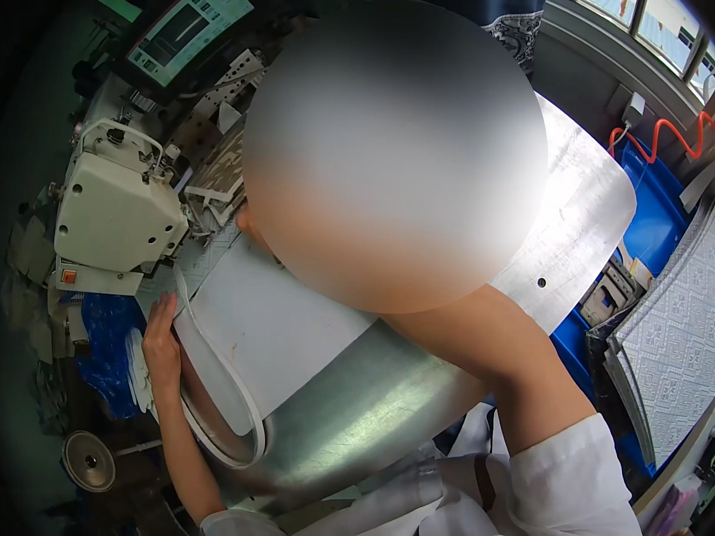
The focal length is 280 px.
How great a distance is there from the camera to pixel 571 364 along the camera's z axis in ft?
0.931

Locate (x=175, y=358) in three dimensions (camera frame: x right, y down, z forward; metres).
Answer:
(-0.302, 0.145, 0.364)

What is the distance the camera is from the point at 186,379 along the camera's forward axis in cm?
38.9

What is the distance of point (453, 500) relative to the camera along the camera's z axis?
181mm

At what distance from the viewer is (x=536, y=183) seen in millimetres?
532

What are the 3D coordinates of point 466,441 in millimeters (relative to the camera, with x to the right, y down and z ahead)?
(196, 313, 395)

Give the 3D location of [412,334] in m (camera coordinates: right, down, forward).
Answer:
(0.049, 0.058, 0.235)

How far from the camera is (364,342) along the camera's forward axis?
44.8 centimetres

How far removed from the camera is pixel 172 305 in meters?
0.388

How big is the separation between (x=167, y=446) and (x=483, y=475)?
44.5cm

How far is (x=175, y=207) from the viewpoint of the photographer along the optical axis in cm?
27.1

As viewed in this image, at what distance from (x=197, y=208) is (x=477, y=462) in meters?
0.535

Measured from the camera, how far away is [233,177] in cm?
36.5

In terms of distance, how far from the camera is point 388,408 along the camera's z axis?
0.470m
